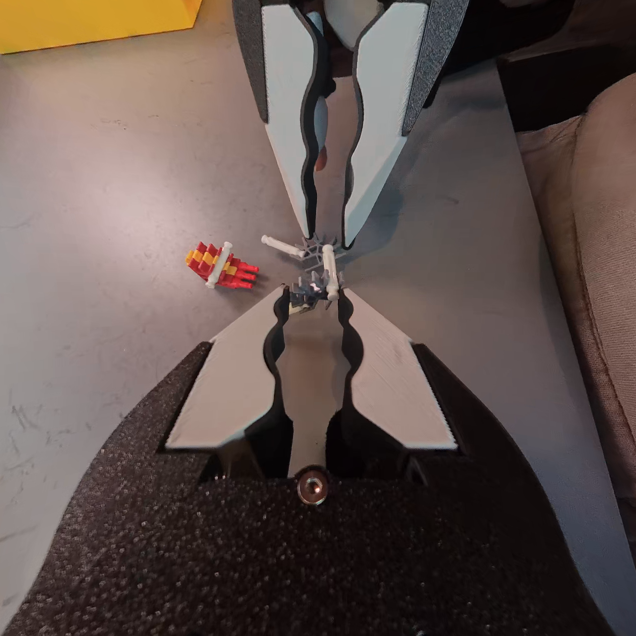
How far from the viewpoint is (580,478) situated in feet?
0.418

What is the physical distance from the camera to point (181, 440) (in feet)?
0.211

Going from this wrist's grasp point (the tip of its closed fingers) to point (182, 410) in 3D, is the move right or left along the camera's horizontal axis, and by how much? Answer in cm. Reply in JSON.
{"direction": "left", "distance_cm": 3.6}

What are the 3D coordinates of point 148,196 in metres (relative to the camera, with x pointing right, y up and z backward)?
(-0.144, 0.103, -0.227)

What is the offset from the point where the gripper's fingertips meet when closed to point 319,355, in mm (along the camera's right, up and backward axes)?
(1, -38, -11)

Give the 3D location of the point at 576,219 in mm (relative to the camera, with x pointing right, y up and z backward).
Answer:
(137, 52, -142)

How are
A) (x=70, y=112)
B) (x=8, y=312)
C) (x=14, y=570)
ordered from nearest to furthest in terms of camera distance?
(x=14, y=570) → (x=8, y=312) → (x=70, y=112)

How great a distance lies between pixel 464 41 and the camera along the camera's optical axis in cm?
21.9

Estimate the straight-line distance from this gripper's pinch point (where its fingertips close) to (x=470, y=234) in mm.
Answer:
112

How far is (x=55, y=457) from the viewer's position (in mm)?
163

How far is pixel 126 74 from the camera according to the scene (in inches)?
11.54

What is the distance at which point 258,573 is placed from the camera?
41mm

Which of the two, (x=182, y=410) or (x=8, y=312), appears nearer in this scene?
(x=182, y=410)

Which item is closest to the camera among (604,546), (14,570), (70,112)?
(604,546)

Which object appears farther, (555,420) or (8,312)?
(8,312)

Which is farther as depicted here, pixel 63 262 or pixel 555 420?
pixel 63 262

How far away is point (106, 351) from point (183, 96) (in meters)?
0.259

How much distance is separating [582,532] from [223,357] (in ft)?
0.577

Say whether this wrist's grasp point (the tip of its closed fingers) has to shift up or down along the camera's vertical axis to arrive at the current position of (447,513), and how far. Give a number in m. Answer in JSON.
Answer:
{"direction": "down", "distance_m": 0.050}

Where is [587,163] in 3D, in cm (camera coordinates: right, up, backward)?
(15.3, 8.8, -15.2)

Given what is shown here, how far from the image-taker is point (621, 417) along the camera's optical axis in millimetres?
127

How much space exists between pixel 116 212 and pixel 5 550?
232mm

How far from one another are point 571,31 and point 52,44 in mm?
589

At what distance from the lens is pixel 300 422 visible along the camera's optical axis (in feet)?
0.500

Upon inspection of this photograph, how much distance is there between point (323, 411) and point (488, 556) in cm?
11.3

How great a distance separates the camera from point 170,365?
174 mm

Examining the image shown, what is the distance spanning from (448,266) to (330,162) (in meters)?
0.125
